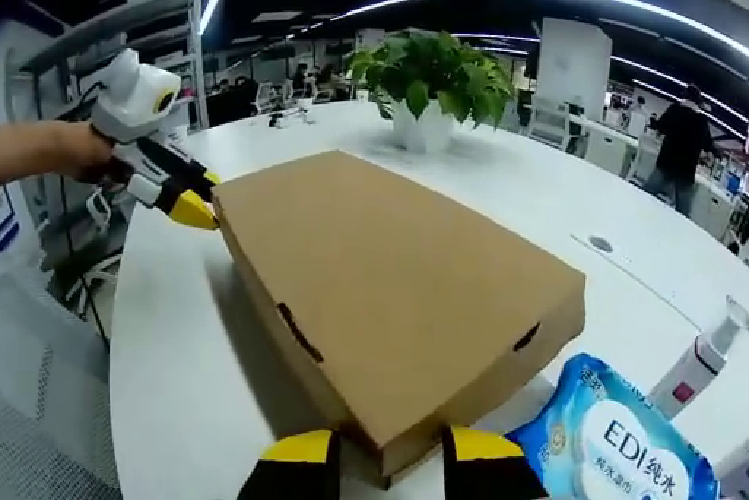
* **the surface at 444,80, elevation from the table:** 6.9 inches.
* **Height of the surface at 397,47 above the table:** 9.4 inches.
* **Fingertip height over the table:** 2.4 inches.
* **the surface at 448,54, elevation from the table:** 9.2 inches.
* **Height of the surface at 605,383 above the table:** 1.5 inches.
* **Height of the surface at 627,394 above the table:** 1.5 inches.
